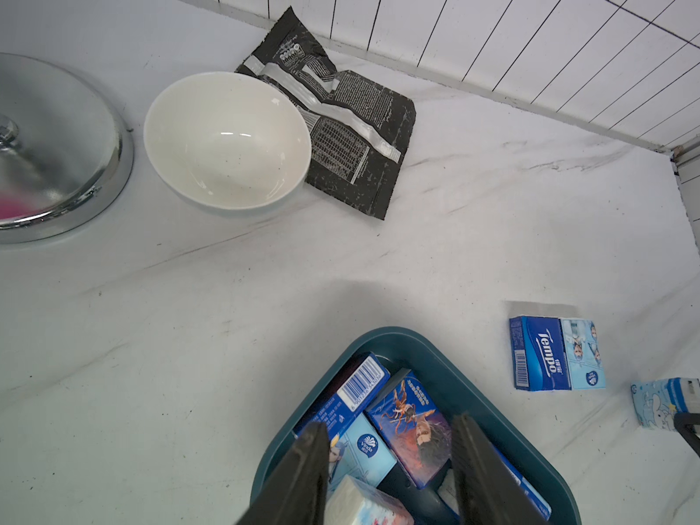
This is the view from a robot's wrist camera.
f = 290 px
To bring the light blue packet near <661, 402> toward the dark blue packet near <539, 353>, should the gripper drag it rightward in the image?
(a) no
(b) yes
a
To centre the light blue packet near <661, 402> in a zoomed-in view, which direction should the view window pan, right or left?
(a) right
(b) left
a
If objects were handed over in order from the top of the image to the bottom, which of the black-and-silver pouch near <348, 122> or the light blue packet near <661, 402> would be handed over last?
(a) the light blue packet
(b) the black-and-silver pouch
a
